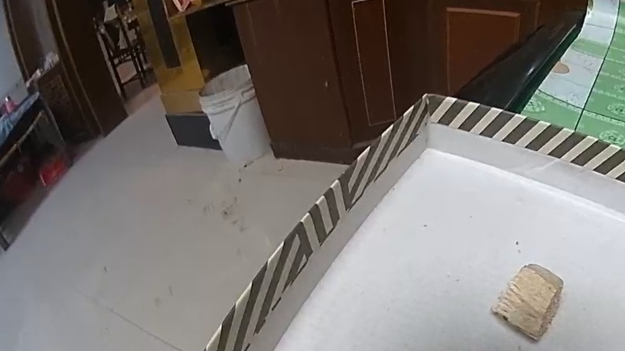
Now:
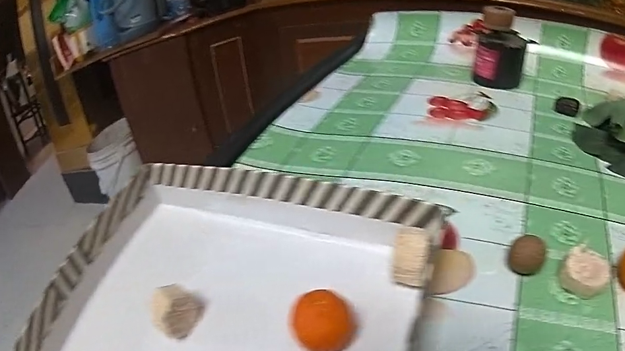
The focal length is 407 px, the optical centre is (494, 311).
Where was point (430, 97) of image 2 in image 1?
out of view
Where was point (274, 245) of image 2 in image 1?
[622, 237]
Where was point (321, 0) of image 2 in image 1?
out of view
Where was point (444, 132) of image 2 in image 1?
out of view
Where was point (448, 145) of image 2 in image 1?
out of view
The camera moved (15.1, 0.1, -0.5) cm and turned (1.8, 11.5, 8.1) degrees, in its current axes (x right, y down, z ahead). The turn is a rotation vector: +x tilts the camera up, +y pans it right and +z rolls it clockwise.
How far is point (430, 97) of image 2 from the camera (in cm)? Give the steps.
In image 1: out of view, so can't triangulate
Depth by eye ≈ 36.7 cm
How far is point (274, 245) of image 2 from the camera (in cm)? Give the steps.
In image 1: (622, 237)
Lens distortion: too large to triangulate
Depth by eye ≈ 21.5 cm
